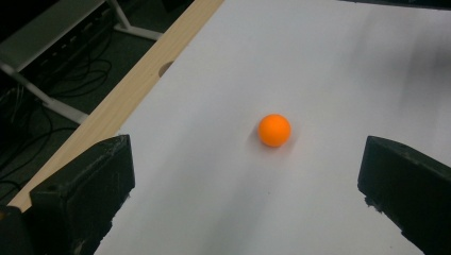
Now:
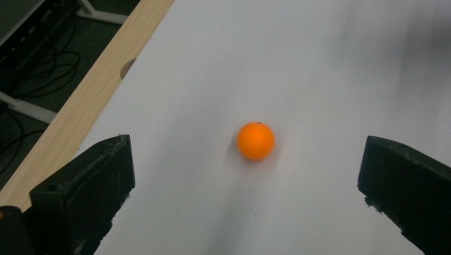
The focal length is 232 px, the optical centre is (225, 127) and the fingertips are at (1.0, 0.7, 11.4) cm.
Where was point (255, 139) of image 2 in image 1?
[274, 128]
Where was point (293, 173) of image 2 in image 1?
[304, 162]
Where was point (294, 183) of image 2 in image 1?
[304, 171]
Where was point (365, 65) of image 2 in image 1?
[373, 75]
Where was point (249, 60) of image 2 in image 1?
[273, 66]
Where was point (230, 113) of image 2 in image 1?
[253, 108]
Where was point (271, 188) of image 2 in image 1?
[284, 173]
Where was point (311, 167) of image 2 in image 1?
[320, 158]
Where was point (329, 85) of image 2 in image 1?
[341, 90]
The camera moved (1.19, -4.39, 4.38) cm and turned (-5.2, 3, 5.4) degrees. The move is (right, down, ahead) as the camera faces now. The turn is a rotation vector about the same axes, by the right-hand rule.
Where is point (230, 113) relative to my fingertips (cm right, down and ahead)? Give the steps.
Match in image 1: (253, 108)
Lens distortion: small
Corrected for the turn = (253, 108) rotated by (5.2, -3, -5.4) degrees = (238, 85)
Parallax in y = 85 − 113 = -28 px
Pixels from centre = 85 − 127 = -42 px
Depth = (focal length × move down − pixels from centre × move ahead) / parallax = (232 × (-4.39) − (-42) × 4.38) / (-28) = (-1018.48 − (-183.96)) / (-28) = -834.52 / (-28) = 29.8 cm
Right of the camera = (x − centre x) × depth / focal length = (230 − 225) × 29.8 / 232 = 0.6 cm
Down from the camera = (y − centre y) × depth / focal length = (113 − 127) × 29.8 / 232 = -1.8 cm
Offset = (right, down, depth) − fingertips = (0.6, -1.8, 29.8) − (1.0, 0.7, 11.4) = (-0.4, -2.5, 18.4) cm
If I closed now, would that point be between the fingertips? no
